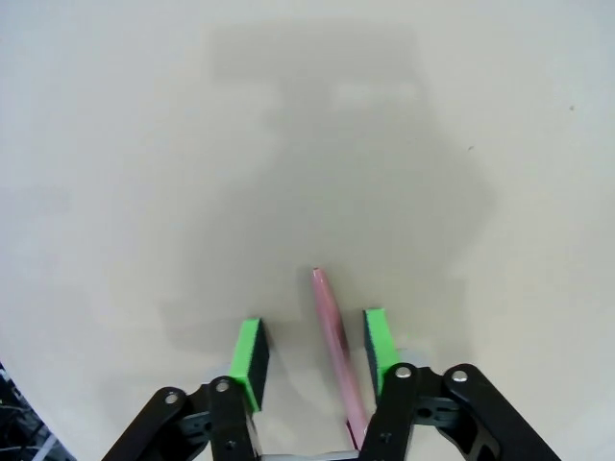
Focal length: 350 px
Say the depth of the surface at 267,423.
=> 185 mm.
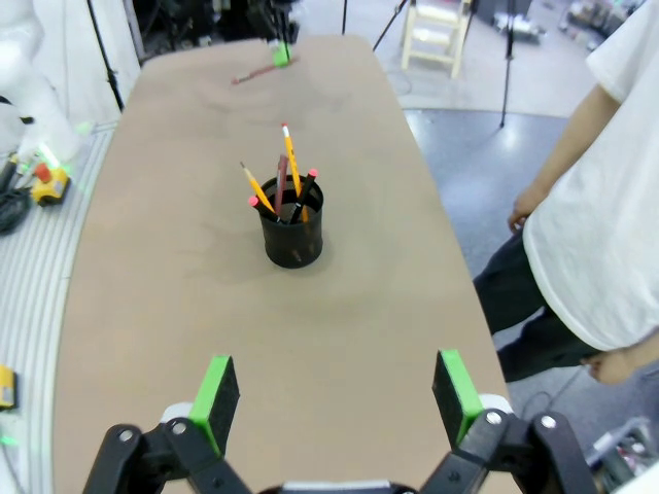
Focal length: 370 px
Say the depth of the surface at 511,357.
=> 869 mm.
